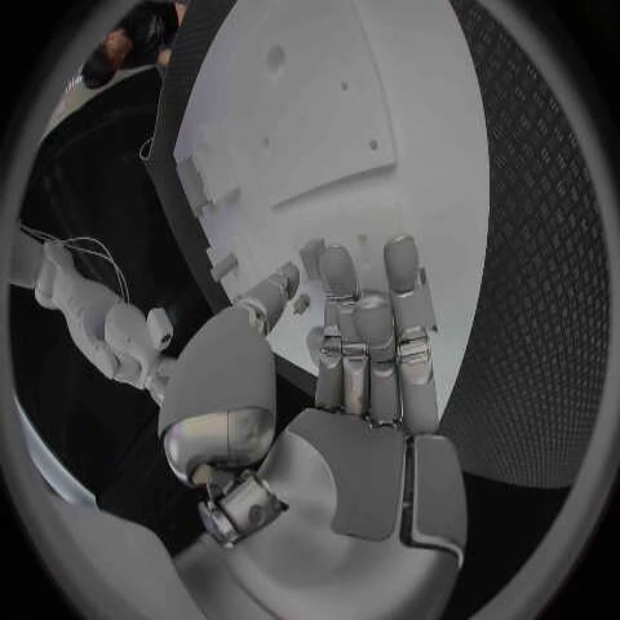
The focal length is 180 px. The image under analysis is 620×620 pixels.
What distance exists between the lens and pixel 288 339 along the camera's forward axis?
27.8cm

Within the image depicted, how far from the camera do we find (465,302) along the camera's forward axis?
90mm

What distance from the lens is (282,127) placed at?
9.5 cm

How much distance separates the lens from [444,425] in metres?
0.167

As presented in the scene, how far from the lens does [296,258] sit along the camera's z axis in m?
0.160

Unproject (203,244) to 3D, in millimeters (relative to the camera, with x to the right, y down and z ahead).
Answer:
(-228, -108, 311)

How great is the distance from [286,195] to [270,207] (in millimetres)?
30

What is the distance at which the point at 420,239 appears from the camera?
0.304ft

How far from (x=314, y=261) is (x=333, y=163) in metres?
0.055

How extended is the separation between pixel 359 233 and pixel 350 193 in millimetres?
23

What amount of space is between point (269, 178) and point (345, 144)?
0.071 meters

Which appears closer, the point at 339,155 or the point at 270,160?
the point at 339,155

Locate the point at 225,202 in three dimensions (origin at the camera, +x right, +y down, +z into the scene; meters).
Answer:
(-0.109, -0.107, 0.185)

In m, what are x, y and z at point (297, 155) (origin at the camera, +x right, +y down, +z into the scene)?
(-0.010, -0.085, 0.101)

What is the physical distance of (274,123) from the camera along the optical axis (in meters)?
0.096

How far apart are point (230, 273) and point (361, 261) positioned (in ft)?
0.679

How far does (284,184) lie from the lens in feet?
0.393

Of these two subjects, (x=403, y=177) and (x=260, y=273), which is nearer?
(x=403, y=177)

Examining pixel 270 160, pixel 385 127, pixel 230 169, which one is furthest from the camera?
pixel 230 169

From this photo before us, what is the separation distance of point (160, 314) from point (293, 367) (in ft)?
0.864

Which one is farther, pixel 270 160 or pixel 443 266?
pixel 270 160

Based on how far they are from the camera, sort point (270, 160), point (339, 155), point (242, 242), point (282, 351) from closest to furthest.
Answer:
1. point (339, 155)
2. point (270, 160)
3. point (242, 242)
4. point (282, 351)

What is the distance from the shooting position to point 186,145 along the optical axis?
0.167m
